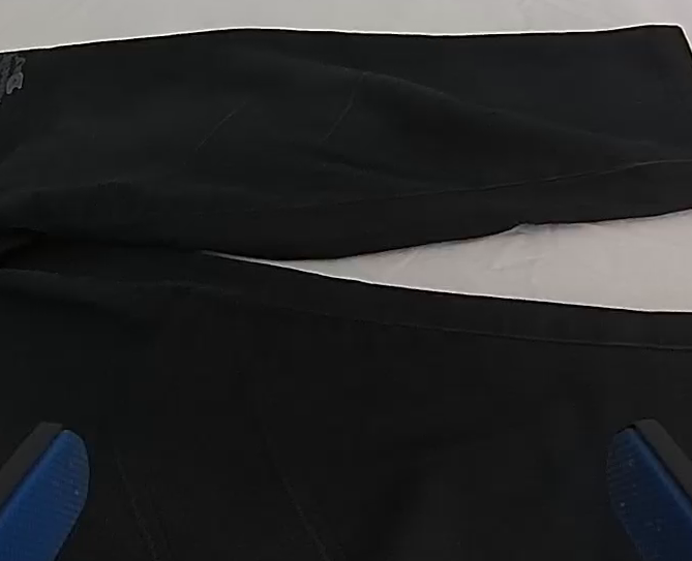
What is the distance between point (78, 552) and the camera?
23.3 cm

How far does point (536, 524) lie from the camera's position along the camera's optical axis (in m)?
0.230

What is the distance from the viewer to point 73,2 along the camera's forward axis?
54.3 cm

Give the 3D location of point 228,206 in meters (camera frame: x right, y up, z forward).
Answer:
(-0.063, 0.040, 0.333)

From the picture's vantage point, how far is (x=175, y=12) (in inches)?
20.02

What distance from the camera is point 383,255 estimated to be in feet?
1.073

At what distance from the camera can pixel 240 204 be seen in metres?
0.334

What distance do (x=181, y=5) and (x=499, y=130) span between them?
327 mm

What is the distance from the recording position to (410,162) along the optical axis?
1.163 feet

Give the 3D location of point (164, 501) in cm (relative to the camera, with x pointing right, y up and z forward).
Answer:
(-7.5, -9.4, 24.7)

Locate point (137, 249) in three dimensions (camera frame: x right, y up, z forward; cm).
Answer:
(-11.2, 1.6, 32.7)

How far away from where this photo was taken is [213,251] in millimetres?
329

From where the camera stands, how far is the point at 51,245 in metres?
0.330
